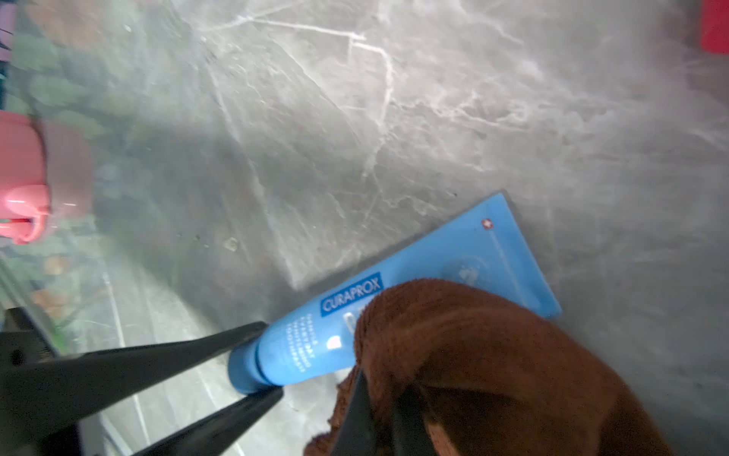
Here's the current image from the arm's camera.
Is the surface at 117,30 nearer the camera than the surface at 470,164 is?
no

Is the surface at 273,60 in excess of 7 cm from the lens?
yes

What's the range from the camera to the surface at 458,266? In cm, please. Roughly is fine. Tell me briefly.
The estimated depth of the surface at 458,266 from the camera is 10 cm.

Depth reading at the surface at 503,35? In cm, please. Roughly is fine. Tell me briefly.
The surface at 503,35 is at a depth of 10 cm.

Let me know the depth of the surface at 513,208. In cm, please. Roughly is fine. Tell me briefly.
In camera coordinates, the surface at 513,208 has a depth of 10 cm.

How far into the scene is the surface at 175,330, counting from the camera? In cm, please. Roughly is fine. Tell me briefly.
From the lens, the surface at 175,330 is about 19 cm away.

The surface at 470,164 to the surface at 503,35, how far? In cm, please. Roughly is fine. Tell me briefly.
distance from the surface at 470,164 to the surface at 503,35 is roughly 5 cm

